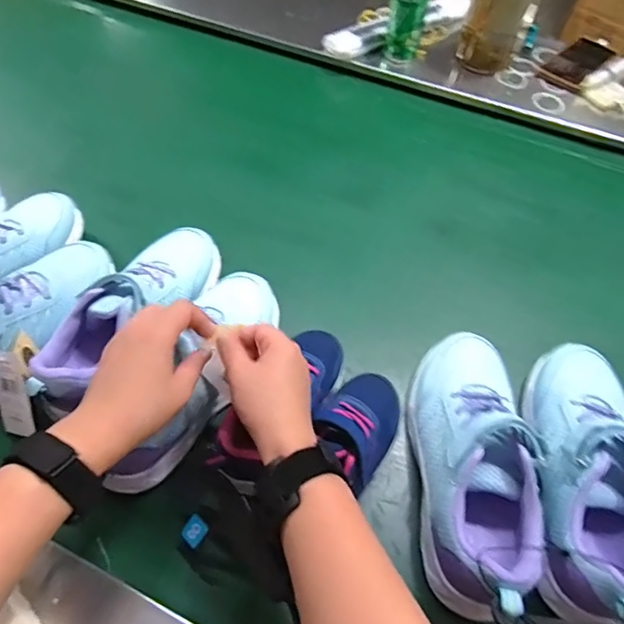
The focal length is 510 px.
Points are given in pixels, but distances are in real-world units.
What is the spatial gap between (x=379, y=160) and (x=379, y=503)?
54.5 cm

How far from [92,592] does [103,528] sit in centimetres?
8.6

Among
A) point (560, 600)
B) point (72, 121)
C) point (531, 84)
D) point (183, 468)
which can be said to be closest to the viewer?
point (560, 600)

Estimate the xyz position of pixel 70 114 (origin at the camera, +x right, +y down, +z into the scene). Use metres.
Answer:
(-0.351, -0.286, 0.729)

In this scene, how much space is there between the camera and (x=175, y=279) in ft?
1.655

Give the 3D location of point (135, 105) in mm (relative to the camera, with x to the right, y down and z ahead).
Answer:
(-264, -308, 753)

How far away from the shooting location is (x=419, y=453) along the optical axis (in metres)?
0.459

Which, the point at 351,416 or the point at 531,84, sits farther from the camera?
the point at 531,84

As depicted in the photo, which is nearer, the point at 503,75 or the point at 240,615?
the point at 240,615

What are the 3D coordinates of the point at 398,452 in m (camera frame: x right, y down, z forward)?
(0.081, 0.131, 0.477)

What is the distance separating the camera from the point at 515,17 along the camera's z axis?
758mm

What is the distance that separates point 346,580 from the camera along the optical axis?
10.86 inches

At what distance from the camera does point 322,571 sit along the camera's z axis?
0.928ft

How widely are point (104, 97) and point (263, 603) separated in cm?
69.9

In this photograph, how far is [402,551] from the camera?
432 millimetres

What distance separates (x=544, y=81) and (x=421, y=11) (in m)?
0.224

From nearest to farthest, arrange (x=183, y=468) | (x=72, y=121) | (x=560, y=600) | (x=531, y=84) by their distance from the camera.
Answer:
(x=560, y=600) → (x=183, y=468) → (x=72, y=121) → (x=531, y=84)

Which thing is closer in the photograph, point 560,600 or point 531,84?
point 560,600

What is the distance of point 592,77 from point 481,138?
0.683ft

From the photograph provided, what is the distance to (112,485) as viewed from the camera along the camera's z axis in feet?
1.360

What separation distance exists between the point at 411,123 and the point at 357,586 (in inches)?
27.60

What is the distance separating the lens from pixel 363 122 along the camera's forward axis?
32.53 inches

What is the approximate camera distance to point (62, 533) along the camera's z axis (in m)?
0.408
